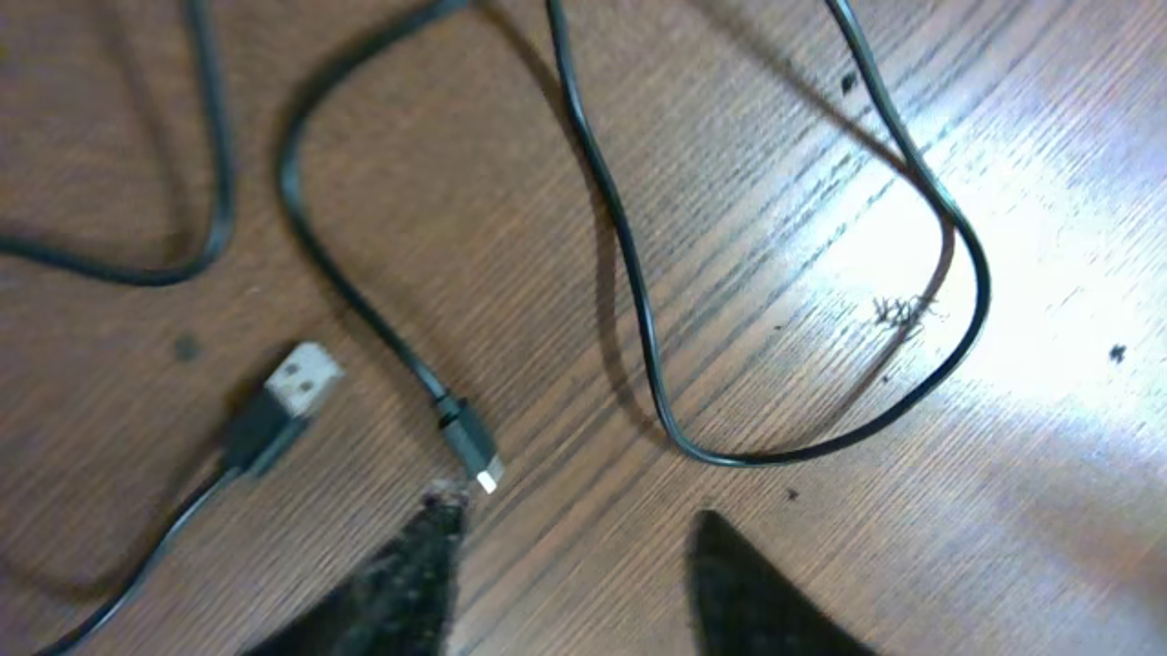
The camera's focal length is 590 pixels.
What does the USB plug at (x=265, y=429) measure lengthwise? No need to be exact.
About 0.03 m

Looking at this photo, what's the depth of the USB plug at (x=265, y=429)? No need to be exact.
About 0.13 m

